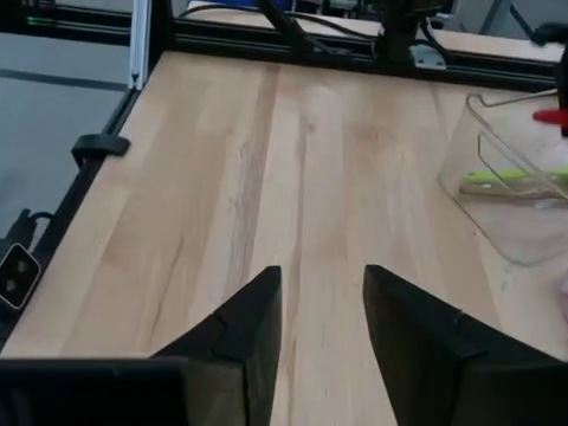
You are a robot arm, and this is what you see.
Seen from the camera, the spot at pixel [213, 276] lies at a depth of 0.35 metres.
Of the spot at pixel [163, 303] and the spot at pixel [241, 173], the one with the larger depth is the spot at pixel [241, 173].
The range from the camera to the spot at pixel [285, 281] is 0.36 metres.
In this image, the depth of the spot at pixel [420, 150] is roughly 0.50 metres.
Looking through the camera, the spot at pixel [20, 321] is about 0.31 metres away.
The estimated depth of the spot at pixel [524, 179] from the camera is 0.47 metres.
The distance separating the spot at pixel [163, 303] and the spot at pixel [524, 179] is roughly 0.44 metres.
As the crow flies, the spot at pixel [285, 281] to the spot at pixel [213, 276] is 0.07 metres.
